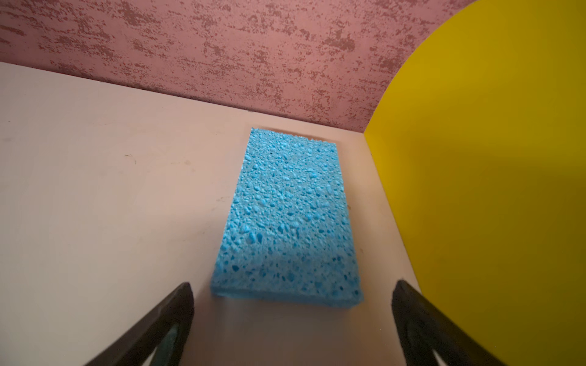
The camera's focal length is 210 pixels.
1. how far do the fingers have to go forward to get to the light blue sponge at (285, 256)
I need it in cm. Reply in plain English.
Moving straight along its axis, the tool tip reaches the level of the light blue sponge at (285, 256) after 1.8 centimetres.
